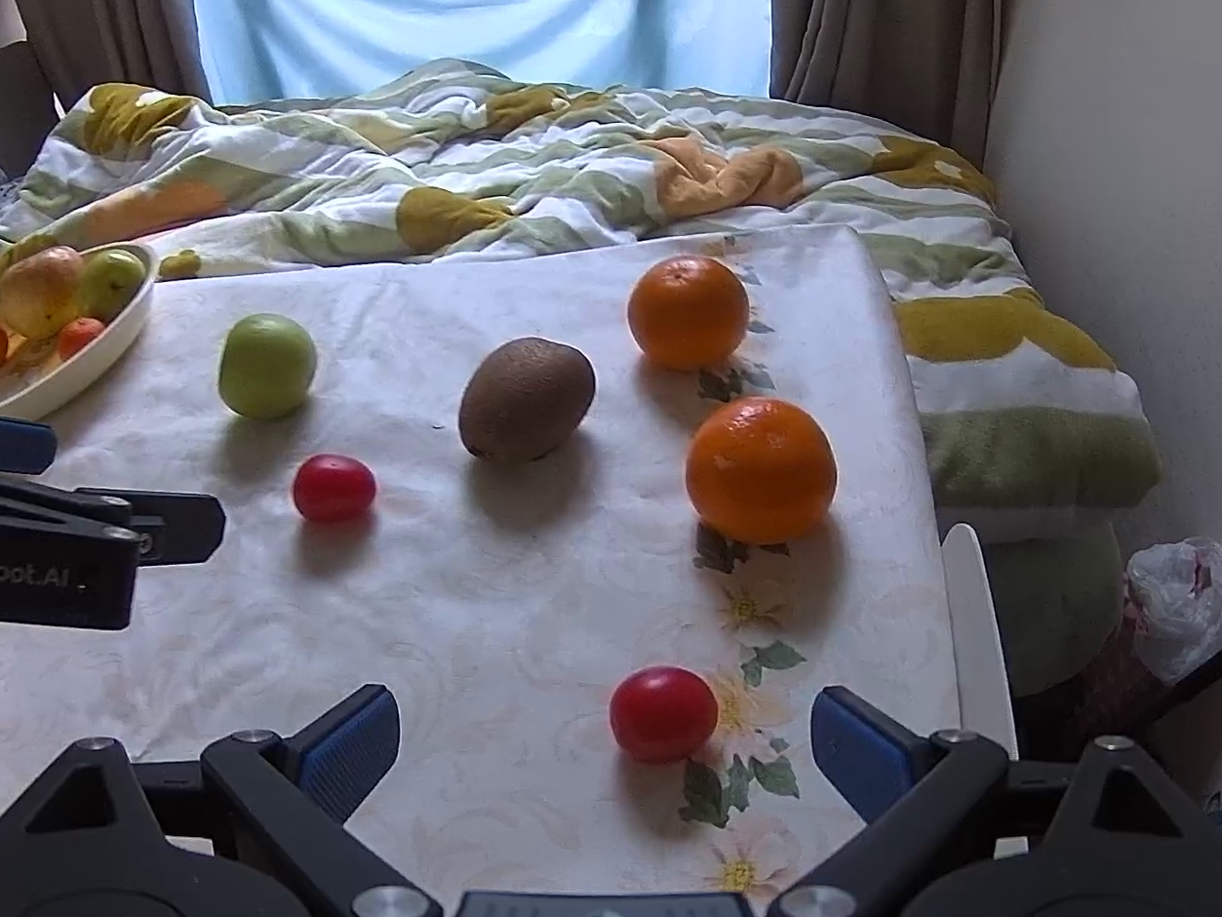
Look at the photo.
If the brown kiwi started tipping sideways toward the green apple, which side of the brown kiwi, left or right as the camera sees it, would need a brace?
Left.

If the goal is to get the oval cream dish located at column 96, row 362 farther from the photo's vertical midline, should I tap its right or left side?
Right.

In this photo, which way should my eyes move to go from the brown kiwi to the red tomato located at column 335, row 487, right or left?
Left.

